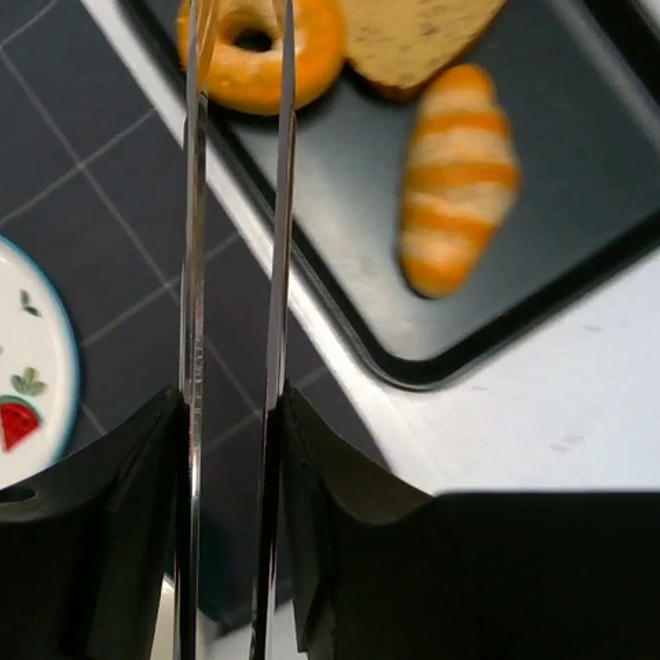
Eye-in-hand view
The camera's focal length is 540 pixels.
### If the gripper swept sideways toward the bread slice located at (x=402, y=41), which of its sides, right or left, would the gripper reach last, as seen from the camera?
right

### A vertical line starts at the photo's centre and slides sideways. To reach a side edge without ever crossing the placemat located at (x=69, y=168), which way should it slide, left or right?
right

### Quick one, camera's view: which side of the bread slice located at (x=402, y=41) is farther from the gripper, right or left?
right

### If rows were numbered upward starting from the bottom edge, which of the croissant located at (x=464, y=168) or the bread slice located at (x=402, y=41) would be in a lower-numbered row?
the croissant

